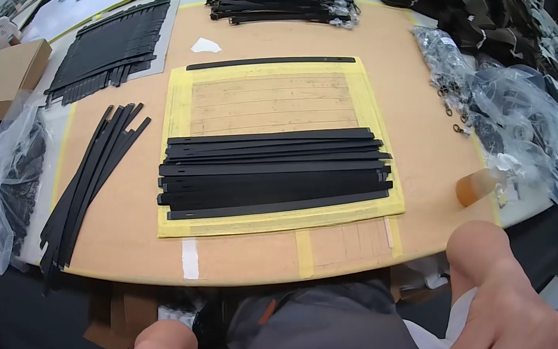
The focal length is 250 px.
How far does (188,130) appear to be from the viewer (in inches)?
18.10

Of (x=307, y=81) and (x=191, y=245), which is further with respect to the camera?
(x=307, y=81)

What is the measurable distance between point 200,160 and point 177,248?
0.16 m

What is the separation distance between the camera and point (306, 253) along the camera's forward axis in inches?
15.77

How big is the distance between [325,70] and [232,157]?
30.6 centimetres

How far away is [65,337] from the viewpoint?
539mm

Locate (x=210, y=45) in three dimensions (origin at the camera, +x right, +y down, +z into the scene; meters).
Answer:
(-0.167, -0.330, 0.543)

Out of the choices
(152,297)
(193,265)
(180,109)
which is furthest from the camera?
(152,297)

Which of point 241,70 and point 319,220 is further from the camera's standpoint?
point 241,70

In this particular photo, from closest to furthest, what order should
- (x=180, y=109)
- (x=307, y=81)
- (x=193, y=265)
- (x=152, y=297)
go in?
1. (x=193, y=265)
2. (x=180, y=109)
3. (x=307, y=81)
4. (x=152, y=297)

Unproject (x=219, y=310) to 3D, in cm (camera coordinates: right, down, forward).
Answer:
(-15.9, 38.2, 59.4)

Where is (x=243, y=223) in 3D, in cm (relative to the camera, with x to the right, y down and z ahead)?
(-5.9, 8.2, 40.5)

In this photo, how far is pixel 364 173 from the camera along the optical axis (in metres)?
0.43

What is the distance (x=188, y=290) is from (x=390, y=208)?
698 millimetres

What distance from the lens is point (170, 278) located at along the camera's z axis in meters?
0.37

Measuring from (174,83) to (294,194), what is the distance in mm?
364

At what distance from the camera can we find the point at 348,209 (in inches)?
16.74

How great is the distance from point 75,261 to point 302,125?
559 millimetres

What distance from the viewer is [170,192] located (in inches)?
15.82

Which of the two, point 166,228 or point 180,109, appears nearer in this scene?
point 166,228

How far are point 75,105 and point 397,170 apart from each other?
81.3 cm

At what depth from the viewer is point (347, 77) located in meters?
0.53

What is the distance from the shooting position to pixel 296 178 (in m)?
0.42
